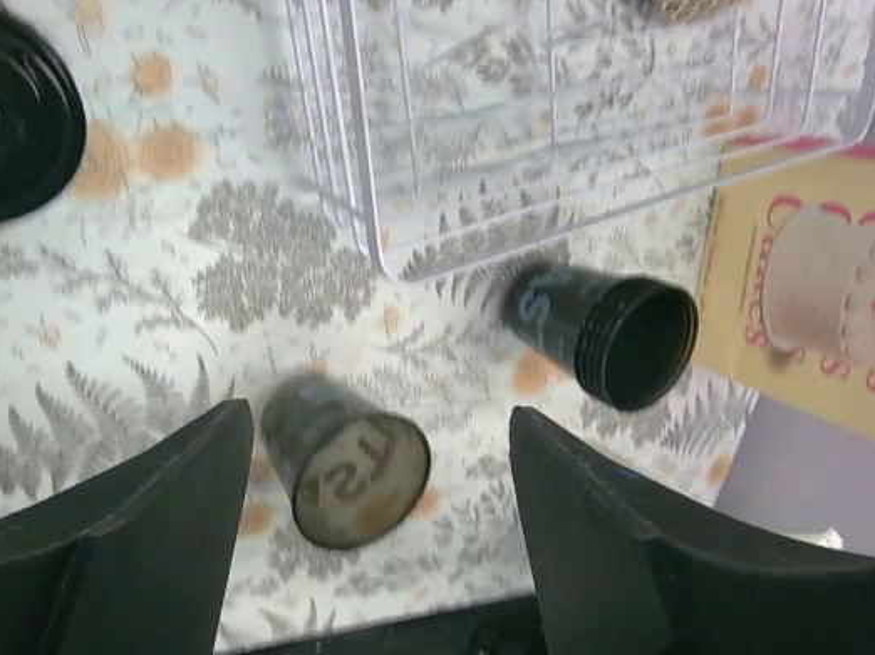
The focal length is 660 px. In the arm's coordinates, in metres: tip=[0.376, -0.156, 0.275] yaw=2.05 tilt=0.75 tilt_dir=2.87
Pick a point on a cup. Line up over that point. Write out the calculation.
Cup: pixel (607, 349)
Where the gripper would land: (132, 231)
Error right in the picture ≈ 0.242 m
Error up in the picture ≈ -0.077 m
Picture right, in the arm's axes = (cos(yaw), sin(yaw)) = (cos(2.05), sin(2.05)) = (-0.461, 0.887)
Picture up, in the arm's axes = (-sin(yaw), cos(yaw)) = (-0.887, -0.461)
Move = error right × picture right + error up × picture up = 0.242 × (-0.461, 0.887) + (-0.077) × (-0.887, -0.461) = (-0.043, 0.250) m
New position = tip + move = (0.376, -0.156) + (-0.043, 0.250) = (0.333, 0.094) m
Length of the move = √((-0.043)² + 0.250²) = 0.254 m
Already lined up (within 0.02 m)? 0.254 ≥ 0.02, so no
